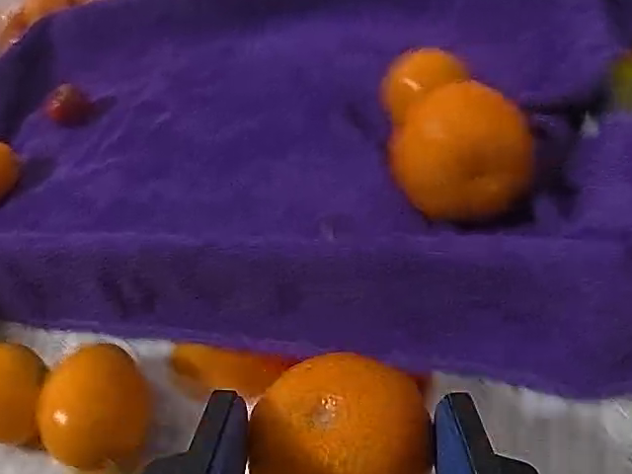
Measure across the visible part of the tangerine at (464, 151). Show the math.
Real size: about 4.3 cm
Endpoints: (389, 151), (533, 151)
Size in the image = 533 - 389 = 144 px
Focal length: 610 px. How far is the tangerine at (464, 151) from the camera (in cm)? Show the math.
Depth = focal length * real size / size in the image = 610 * 4.3 / 144 = 18.2 cm
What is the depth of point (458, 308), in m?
0.15
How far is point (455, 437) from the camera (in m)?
0.10
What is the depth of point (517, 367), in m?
0.15
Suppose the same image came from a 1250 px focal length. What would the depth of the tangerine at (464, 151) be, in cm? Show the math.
Depth = focal length * real size / size in the image = 1250 * 4.3 / 144 = 37.3 cm
